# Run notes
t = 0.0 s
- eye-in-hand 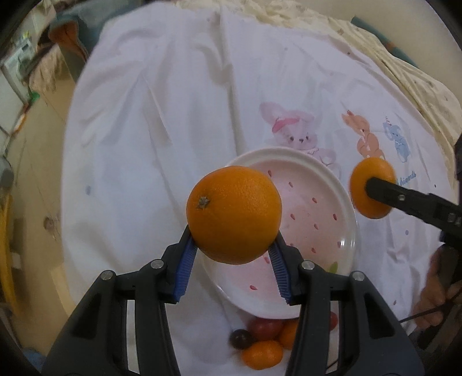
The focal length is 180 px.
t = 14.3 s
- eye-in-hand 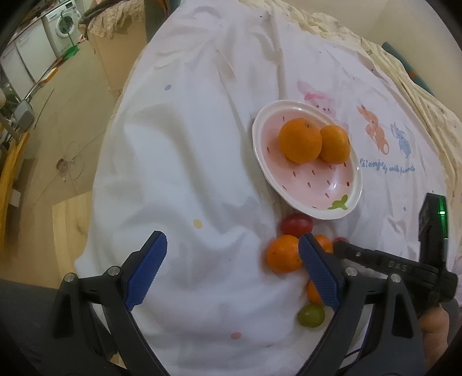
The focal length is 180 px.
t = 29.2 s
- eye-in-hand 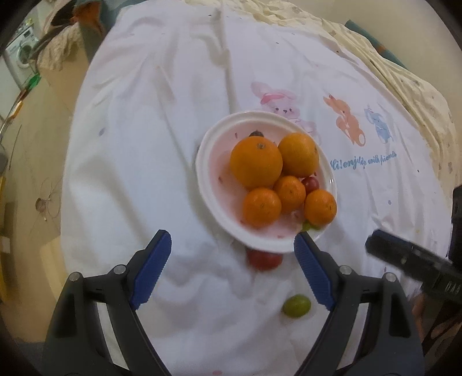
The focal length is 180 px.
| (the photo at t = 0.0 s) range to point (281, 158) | 217mm |
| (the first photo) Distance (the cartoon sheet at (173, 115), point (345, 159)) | 269mm |
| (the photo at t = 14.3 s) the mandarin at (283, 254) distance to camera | 167mm |
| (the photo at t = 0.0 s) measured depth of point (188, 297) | 146mm |
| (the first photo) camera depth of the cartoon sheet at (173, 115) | 217mm |
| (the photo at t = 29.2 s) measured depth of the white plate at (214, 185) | 207mm |
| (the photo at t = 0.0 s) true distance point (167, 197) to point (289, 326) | 196mm |
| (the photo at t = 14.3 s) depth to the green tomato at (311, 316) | 145mm |
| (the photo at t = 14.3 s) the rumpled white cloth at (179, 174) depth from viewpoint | 183mm |
